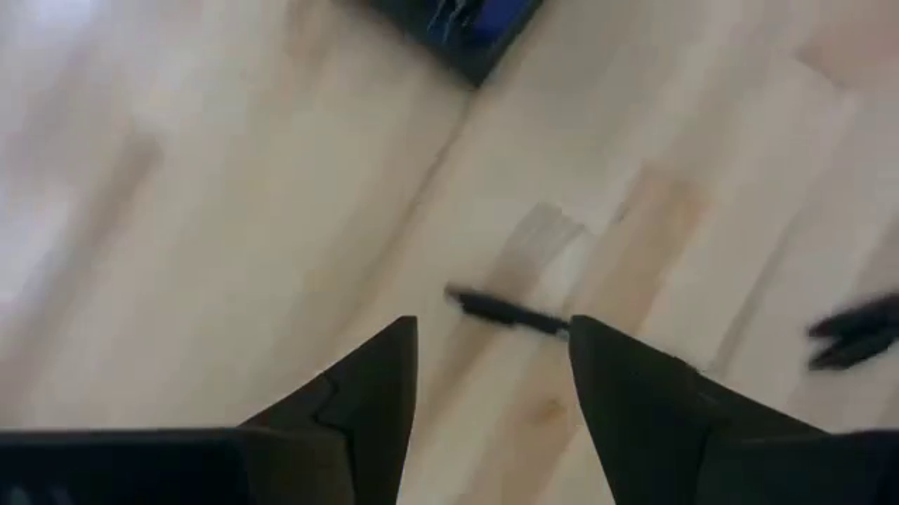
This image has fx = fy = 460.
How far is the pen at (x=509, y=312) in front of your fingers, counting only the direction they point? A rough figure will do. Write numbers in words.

fourteen centimetres

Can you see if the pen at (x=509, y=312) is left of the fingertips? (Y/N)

N

